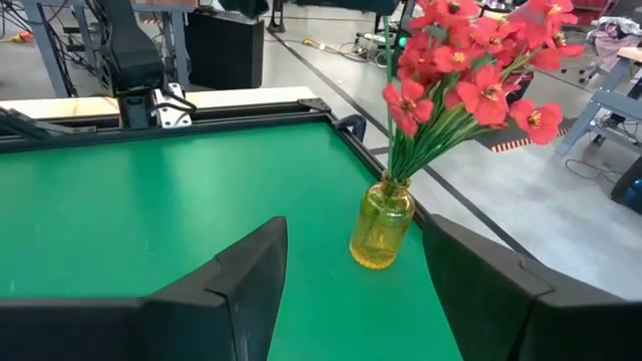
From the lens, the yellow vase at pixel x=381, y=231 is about 39.2 cm away.
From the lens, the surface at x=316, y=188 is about 53.6 cm away.
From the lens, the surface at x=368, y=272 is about 41.9 cm away.
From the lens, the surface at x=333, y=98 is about 276.8 cm away.
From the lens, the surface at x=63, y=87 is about 159.0 cm away.
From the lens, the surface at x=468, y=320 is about 7.8 cm away.
